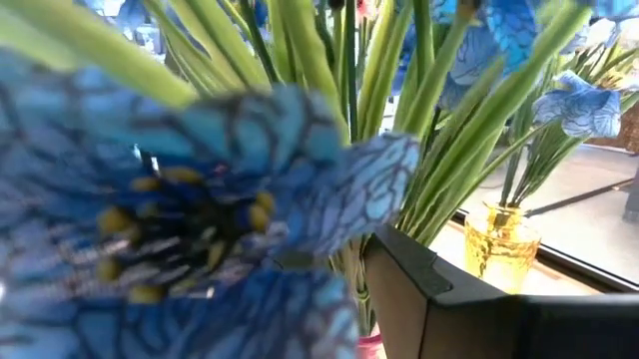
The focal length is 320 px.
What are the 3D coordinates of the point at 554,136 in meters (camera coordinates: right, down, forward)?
(0.197, -0.033, 0.267)

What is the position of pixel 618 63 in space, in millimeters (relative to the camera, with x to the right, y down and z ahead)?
(197, -74, 210)

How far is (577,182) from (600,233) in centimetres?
108.0

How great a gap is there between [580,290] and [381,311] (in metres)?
0.39

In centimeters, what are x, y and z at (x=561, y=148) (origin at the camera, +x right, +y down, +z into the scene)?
(20.5, -2.4, 26.9)

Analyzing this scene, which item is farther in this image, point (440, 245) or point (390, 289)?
point (440, 245)

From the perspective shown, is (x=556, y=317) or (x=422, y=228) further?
(x=422, y=228)

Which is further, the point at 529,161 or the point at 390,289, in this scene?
the point at 529,161

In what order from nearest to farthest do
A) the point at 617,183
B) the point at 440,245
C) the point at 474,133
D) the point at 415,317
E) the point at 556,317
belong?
the point at 556,317, the point at 415,317, the point at 474,133, the point at 440,245, the point at 617,183

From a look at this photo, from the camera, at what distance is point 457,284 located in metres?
0.06

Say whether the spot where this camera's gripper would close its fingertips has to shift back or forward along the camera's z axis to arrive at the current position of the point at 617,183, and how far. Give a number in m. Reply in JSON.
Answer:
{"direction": "forward", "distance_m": 2.873}

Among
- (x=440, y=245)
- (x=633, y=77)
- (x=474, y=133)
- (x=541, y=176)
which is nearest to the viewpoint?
(x=474, y=133)

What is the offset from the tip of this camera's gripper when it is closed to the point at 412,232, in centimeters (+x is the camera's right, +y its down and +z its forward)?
(2.5, 0.2, 1.1)

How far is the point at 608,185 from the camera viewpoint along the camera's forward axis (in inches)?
115.52

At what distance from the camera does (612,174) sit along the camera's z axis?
126.78 inches

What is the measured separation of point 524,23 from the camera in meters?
0.09

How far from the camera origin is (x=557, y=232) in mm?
2148

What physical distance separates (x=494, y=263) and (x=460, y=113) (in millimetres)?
283

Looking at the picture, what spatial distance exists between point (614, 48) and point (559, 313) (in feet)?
0.84

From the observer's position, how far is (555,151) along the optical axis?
27.4 centimetres

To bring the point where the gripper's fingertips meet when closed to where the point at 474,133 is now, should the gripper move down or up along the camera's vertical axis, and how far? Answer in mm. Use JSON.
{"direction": "up", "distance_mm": 33}

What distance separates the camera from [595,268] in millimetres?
364

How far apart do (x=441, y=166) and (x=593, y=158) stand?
15.876 feet

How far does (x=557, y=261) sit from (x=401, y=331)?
0.43 metres

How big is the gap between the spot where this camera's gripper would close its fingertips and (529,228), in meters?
0.30

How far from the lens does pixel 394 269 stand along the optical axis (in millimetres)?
75

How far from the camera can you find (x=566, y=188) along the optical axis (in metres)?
2.87
